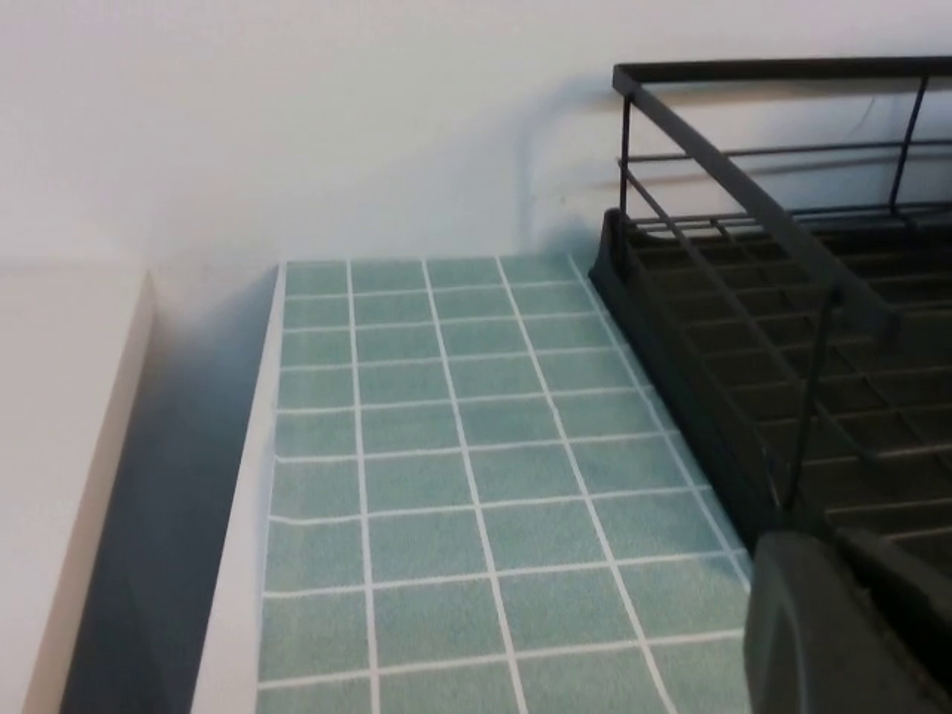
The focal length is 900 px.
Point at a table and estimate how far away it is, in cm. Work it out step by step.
Location: (446, 493)
Edge pixels: (238, 485), (706, 483)
Apparent size = √((706 - 238)² + (485 - 483)²) = 468 px
True size ≈ 21.2 cm
Distance from the camera = focal length · true size / apparent size = 900 · 21.2 / 468 = 40.8 cm
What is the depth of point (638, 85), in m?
0.497
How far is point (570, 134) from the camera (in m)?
0.590
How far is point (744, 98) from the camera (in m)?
0.589
